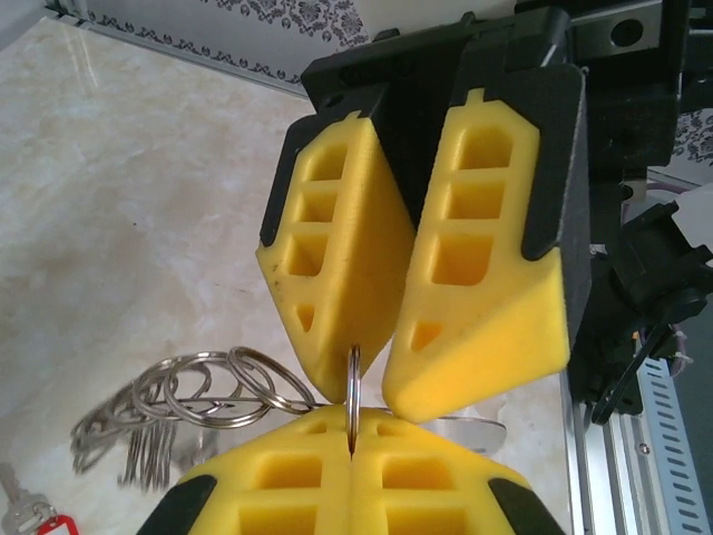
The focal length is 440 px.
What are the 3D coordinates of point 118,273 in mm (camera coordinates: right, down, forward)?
(-209, 2, 395)

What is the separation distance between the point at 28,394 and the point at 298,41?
0.545 m

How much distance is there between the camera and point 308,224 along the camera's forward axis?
0.335 ft

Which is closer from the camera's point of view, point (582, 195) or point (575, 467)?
point (582, 195)

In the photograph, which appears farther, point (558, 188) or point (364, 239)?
point (364, 239)

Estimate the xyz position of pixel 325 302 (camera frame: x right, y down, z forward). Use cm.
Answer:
(-0.5, 0.7, 9.2)

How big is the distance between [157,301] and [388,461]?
0.362 m

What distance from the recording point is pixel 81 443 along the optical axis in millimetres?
315

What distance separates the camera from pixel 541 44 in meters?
0.087

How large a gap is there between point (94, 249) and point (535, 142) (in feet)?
1.384

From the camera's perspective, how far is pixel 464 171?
0.085 meters

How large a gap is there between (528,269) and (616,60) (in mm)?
67

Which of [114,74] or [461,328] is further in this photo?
[114,74]

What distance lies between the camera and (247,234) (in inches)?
17.66

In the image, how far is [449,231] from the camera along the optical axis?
0.082 metres

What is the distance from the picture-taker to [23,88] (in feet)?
1.631

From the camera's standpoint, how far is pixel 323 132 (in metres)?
0.110

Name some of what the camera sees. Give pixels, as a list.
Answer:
- keyring (189, 396)
